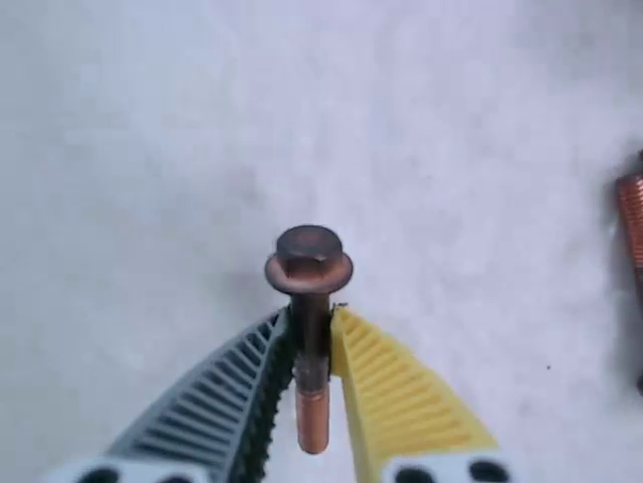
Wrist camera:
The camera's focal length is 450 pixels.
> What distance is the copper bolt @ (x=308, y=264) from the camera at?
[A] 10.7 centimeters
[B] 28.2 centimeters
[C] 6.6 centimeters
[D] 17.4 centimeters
[A] 10.7 centimeters
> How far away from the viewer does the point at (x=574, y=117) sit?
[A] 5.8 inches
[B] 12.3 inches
[A] 5.8 inches
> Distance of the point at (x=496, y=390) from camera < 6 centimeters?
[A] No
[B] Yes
[A] No
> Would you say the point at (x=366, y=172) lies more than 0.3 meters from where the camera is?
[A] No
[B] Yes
[A] No
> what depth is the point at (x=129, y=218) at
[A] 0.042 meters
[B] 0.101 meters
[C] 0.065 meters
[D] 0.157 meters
[D] 0.157 meters
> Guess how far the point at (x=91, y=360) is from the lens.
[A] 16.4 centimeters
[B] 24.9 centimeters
[A] 16.4 centimeters
